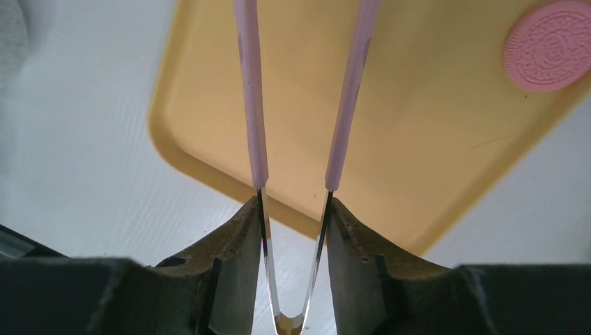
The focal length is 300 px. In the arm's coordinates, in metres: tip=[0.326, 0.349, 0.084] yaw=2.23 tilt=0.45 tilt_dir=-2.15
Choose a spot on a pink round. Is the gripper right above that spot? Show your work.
Pink round: at (548, 41)
Spot straight below the gripper: (310, 147)
Gap right in the image ≈ 0.125 m
Gap up in the image ≈ 0.071 m
Image right, in the arm's axes = (cos(yaw), sin(yaw)) = (cos(2.23), sin(2.23)) = (-0.612, 0.790)
Image up, in the arm's axes = (-sin(yaw), cos(yaw)) = (-0.790, -0.612)
Move = gap right × image right + gap up × image up = 0.125 × (-0.612, 0.790) + 0.071 × (-0.790, -0.612) = (-0.133, 0.055) m
Target = tip + move = (0.326, 0.349) + (-0.133, 0.055) = (0.193, 0.404) m
Length of the move = √((-0.133)² + 0.055²) = 0.144 m
Lined up (within 0.02 m)? 0.144 ≥ 0.02, so no
